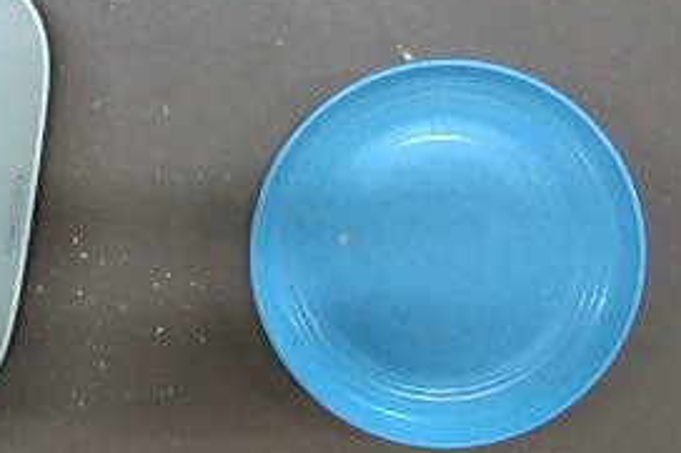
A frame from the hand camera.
20 inches wide hole, the blue plate pass or not
Reply YES or NO.
YES.

How much distance separates the camera from the blue plate (inches)? Roughly is fine. Digits only.
20

